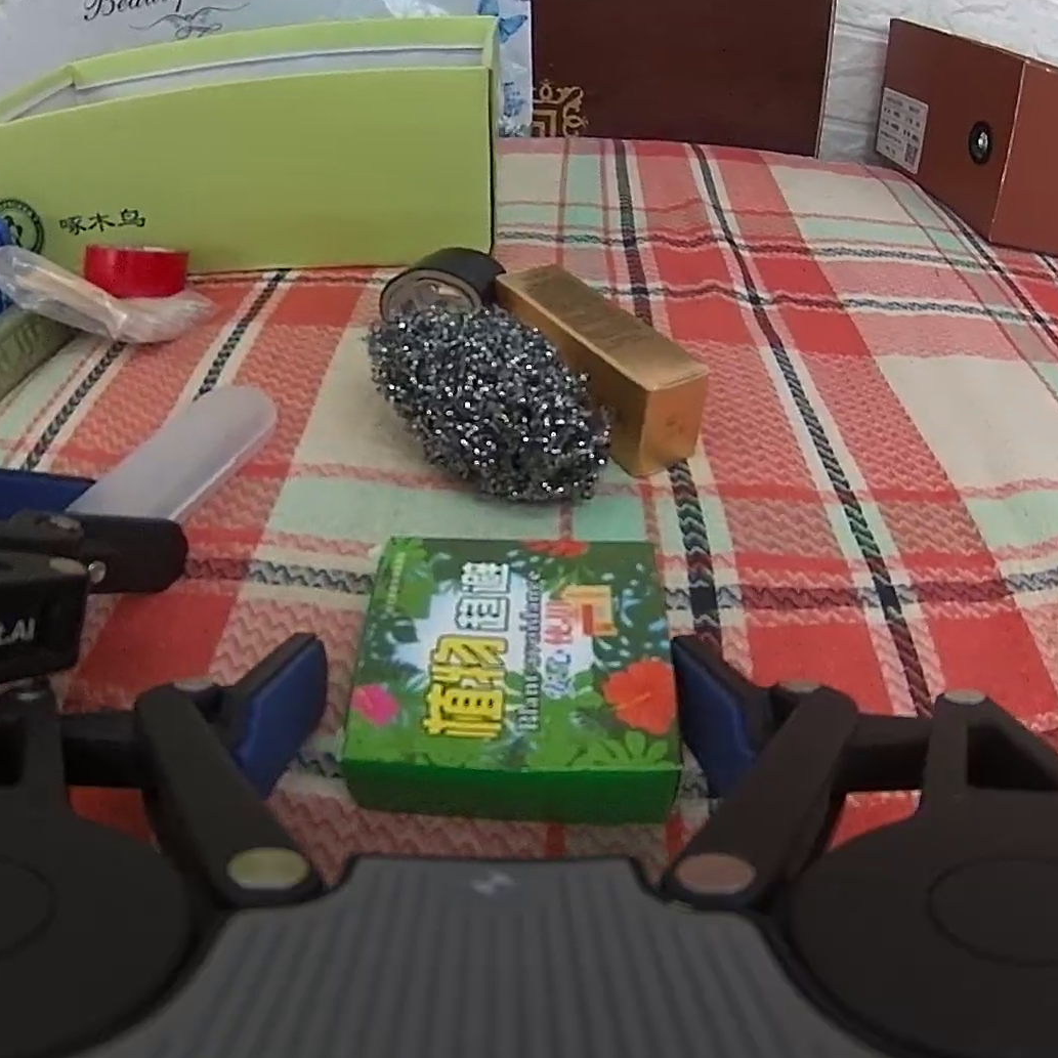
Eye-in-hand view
> Report the depth value at the flat green floral-print carton seen at 515,673.
[A] 19.7 centimetres
[B] 12.4 centimetres
B
> Does the flat green floral-print carton seen at 515,673 measure less than 12 centimetres from side to side?
[A] No
[B] Yes
B
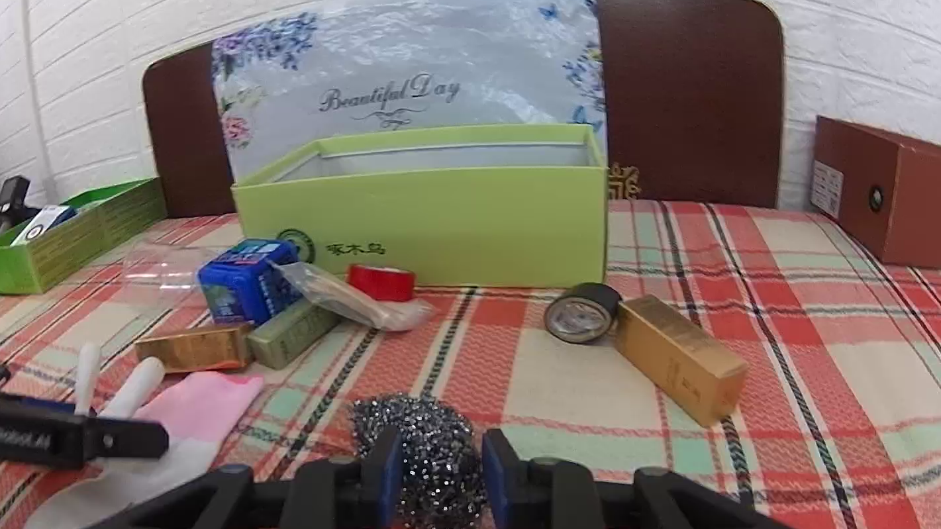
> Report the depth value at the red tape roll seen at 381,281.
[A] 16.2 centimetres
[B] 31.8 centimetres
B
> Does the black tape roll seen at 582,314 measure less than 2 centimetres from side to side?
[A] Yes
[B] No
B
